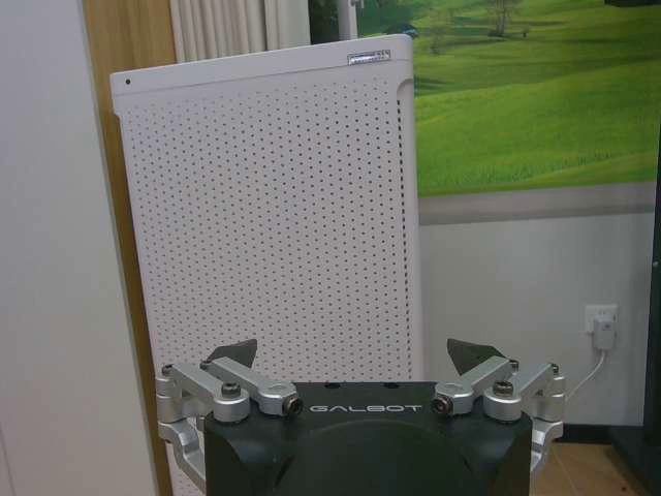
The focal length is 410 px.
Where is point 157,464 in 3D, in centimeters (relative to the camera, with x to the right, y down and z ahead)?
(-39.7, 47.5, 91.5)

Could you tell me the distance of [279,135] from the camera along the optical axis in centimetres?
70.4

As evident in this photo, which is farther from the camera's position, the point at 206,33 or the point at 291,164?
the point at 206,33

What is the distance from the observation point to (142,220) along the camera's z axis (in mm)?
780

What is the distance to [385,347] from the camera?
73.4 cm

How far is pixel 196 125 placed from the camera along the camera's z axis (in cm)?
72.5

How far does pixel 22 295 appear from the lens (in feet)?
2.907

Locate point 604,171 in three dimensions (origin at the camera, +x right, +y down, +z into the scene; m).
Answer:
(0.729, -0.226, 1.079)

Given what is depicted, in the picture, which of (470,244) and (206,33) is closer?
(206,33)

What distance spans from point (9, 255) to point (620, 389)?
5.316 feet

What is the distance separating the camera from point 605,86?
1041 millimetres

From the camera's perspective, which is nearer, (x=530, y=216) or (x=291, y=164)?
(x=291, y=164)

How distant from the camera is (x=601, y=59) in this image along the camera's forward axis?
1032 mm

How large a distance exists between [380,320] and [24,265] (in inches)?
30.46

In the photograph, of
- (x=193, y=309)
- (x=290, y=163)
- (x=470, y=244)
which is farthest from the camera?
(x=470, y=244)

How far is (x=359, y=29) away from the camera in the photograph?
111.6cm

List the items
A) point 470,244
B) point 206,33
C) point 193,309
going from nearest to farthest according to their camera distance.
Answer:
point 193,309, point 206,33, point 470,244

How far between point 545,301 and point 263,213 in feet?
2.905

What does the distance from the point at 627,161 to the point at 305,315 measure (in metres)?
0.959

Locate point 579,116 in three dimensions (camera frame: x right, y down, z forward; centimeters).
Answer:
(65.4, -36.8, 106.5)

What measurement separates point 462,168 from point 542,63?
1.089 ft

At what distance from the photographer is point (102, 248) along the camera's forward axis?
0.831m

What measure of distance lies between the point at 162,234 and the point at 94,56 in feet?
1.231
